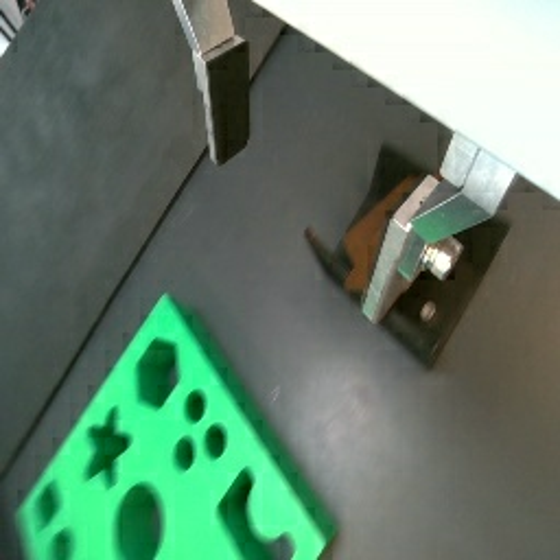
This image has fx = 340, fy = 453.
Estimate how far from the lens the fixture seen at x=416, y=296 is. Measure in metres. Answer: around 0.306 metres
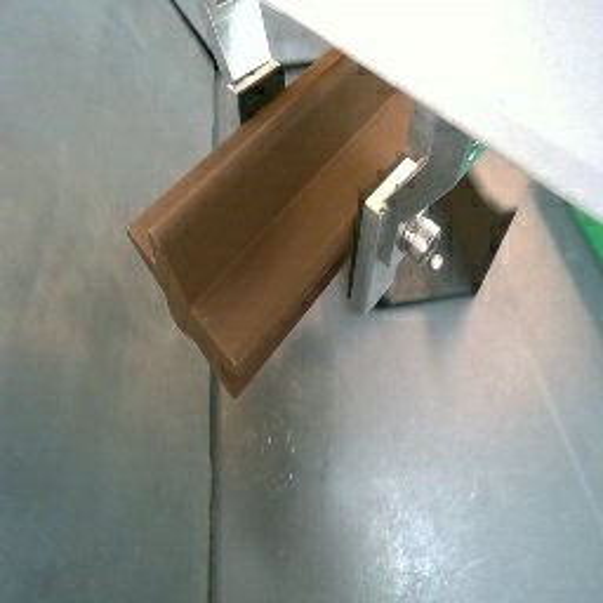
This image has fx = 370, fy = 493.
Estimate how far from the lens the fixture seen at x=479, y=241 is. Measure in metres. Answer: around 0.290 metres
